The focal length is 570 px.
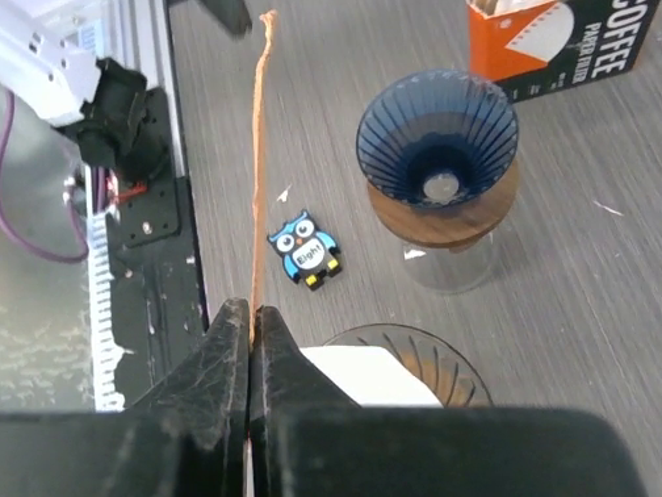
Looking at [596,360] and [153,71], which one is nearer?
[596,360]

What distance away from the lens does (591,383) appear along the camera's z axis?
47.0 centimetres

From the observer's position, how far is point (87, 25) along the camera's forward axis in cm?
74.6

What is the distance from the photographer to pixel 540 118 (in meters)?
0.56

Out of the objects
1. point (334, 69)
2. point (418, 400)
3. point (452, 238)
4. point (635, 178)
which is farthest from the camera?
point (334, 69)

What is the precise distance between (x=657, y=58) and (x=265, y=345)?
1.876 feet

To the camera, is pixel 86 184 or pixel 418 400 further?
pixel 86 184

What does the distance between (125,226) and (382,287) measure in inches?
11.47

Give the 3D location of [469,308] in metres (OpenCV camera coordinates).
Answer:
(0.118, 0.052, 0.509)

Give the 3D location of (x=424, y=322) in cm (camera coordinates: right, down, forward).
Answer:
(8.1, 6.5, 51.3)

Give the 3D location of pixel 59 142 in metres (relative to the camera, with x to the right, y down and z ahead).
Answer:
(-0.344, -0.135, 0.684)

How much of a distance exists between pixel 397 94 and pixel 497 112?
62mm

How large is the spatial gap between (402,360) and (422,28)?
427mm

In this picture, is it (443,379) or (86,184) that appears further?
(86,184)

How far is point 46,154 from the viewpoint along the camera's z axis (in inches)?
26.88

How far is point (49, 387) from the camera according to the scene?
0.57 m

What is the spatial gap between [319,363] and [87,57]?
37.4 cm

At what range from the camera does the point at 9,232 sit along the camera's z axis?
2.054ft

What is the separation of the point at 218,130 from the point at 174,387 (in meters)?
0.58

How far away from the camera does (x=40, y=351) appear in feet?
1.92

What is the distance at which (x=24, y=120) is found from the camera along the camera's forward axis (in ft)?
2.34

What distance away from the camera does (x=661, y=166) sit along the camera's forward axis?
0.52 meters

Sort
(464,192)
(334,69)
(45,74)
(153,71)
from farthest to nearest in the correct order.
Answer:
(153,71) → (334,69) → (45,74) → (464,192)
